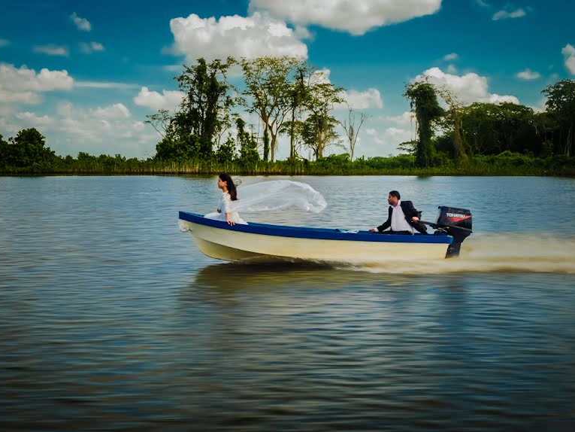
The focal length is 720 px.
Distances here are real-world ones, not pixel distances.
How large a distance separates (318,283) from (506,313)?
12.0ft

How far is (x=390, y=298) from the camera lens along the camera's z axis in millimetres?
11762

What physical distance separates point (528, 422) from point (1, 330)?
662 centimetres

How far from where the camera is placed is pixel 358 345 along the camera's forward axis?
28.1 ft

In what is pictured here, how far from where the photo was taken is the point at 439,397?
6.73 metres

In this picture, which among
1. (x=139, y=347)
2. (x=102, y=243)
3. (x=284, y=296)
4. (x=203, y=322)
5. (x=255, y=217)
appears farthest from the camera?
(x=255, y=217)

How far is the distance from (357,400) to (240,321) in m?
3.69

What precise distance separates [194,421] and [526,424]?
280 cm

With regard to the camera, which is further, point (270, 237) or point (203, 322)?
point (270, 237)

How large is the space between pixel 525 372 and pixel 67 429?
456 centimetres

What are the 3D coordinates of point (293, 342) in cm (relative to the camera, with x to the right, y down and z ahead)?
(7, 152, 866)

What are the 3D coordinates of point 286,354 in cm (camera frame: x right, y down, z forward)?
(-1, 156, 816)

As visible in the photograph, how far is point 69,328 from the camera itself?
948 centimetres

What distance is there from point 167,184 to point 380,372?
5333 centimetres

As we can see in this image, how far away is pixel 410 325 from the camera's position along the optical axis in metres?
9.79

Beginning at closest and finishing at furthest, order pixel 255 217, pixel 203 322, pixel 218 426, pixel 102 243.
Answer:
pixel 218 426
pixel 203 322
pixel 102 243
pixel 255 217

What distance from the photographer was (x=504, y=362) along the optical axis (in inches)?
309

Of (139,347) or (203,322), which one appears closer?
(139,347)

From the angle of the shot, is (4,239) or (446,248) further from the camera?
(4,239)

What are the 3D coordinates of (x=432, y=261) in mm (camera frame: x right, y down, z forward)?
(3039, 953, 15043)

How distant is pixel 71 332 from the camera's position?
30.3ft

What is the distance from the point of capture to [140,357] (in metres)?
8.01

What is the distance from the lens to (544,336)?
9164 millimetres
